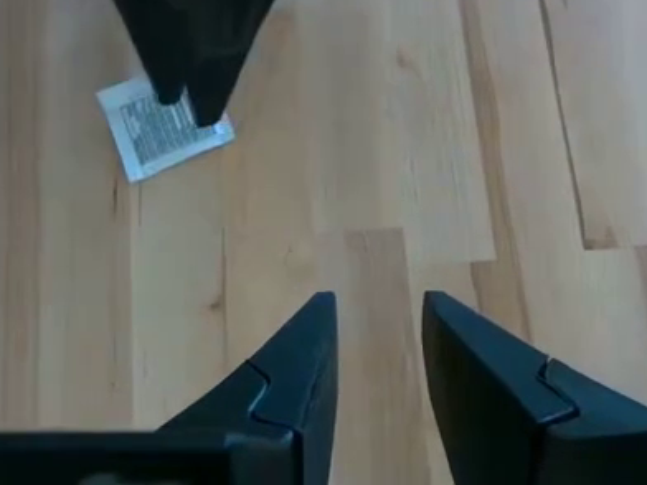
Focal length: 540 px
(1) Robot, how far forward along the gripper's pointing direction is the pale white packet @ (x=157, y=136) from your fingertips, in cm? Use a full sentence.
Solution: The remaining forward travel before the fingers are even with the pale white packet @ (x=157, y=136) is 17.6 cm.
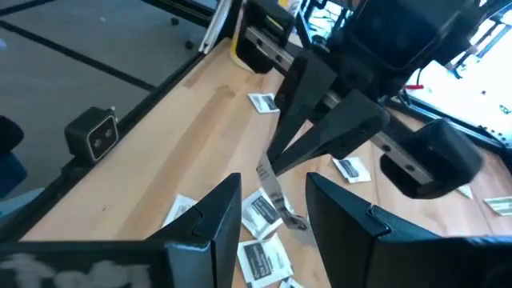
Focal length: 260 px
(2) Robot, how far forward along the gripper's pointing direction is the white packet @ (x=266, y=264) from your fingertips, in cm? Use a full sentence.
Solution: The remaining forward travel before the fingers are even with the white packet @ (x=266, y=264) is 12.2 cm.
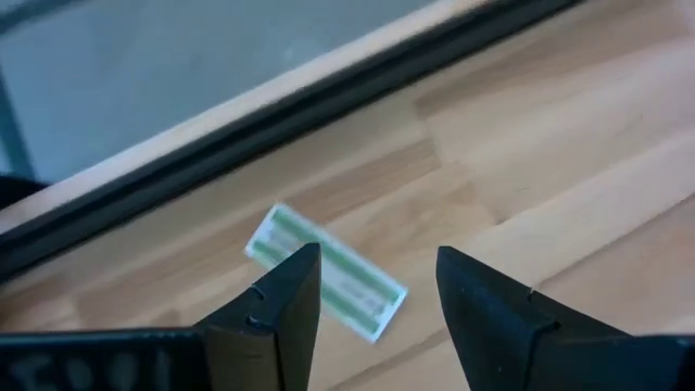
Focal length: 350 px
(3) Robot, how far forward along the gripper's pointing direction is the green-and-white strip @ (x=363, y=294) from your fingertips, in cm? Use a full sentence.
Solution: The remaining forward travel before the fingers are even with the green-and-white strip @ (x=363, y=294) is 7.1 cm.
